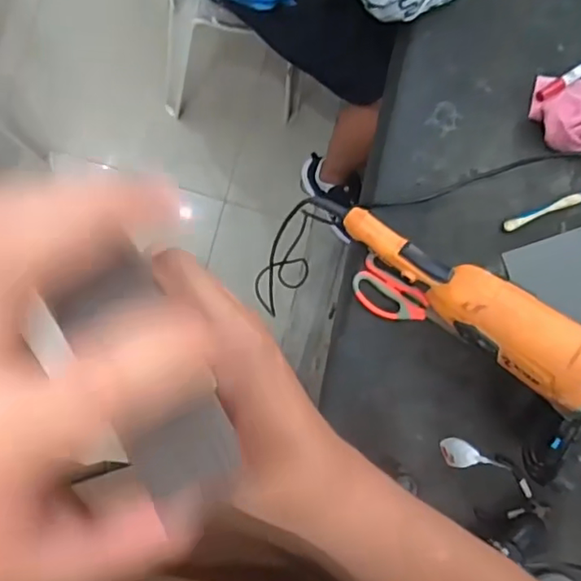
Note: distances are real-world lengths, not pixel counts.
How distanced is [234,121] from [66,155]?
0.452 m

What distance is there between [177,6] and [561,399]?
1015 millimetres

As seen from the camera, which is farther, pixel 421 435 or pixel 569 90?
pixel 569 90

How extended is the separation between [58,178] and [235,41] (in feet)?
1.870

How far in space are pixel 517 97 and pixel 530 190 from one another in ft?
0.423

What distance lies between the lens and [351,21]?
989 millimetres

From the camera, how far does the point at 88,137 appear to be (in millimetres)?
1486

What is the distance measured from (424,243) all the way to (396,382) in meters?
0.192

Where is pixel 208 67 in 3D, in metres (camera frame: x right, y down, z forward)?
(-0.208, -0.556, 1.443)

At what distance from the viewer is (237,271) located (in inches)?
58.22

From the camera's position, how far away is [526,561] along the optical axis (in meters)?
0.678

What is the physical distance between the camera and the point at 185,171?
150.1 centimetres

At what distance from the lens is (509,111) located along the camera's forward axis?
2.644 feet

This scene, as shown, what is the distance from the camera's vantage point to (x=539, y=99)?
819mm

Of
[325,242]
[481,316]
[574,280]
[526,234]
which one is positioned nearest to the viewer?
[481,316]

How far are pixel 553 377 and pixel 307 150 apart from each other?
1.063m

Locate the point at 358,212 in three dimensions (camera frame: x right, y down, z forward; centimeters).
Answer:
(8.1, -9.3, 70.4)

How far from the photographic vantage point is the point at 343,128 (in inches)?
52.08

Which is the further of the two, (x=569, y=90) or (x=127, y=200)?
(x=127, y=200)

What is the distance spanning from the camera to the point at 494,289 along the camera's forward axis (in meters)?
0.655

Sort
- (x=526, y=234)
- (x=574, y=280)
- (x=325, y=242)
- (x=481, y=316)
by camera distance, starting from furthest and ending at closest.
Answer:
(x=325, y=242) → (x=574, y=280) → (x=526, y=234) → (x=481, y=316)

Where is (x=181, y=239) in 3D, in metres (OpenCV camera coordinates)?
(-0.292, -0.133, 1.494)

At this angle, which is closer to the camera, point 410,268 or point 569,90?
point 410,268
